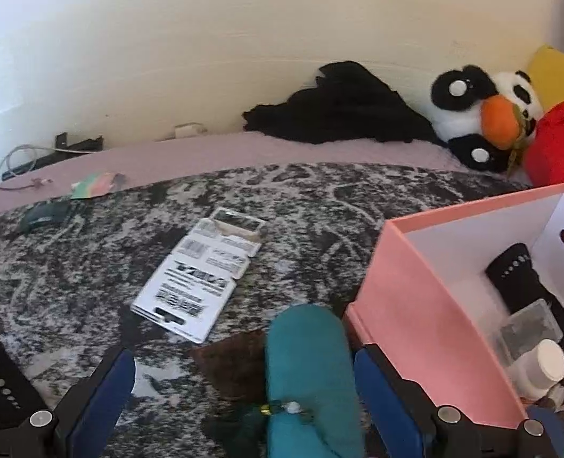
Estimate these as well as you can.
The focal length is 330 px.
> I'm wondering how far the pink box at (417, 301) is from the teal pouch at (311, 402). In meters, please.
About 0.097 meters, straight-line.
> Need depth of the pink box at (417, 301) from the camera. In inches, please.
I'd estimate 7.1 inches.
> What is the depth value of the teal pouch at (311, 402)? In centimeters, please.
Maybe 19.7 centimeters.
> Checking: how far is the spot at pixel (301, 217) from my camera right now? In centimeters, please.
Roughly 38.5 centimeters from the viewpoint.
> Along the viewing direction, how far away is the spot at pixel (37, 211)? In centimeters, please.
The spot at pixel (37, 211) sits about 38.8 centimeters away.
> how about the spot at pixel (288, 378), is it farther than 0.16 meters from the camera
Yes.
